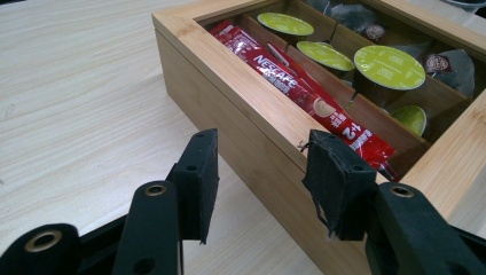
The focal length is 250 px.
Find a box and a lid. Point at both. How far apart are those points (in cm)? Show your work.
Box: at (225, 96), depth ≈ 16.5 cm
Lid: at (386, 65), depth ≈ 19.0 cm
Difference across the image ≈ 12.5 cm
Depth difference = 19.0 - 16.5 = 2.5 cm
Total distance = √(difference across the image² + depth difference²) = √(12.5² + 2.5²) = 12.7 cm
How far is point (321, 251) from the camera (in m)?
0.159
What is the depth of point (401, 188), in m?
0.070
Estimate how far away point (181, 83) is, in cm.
21.7
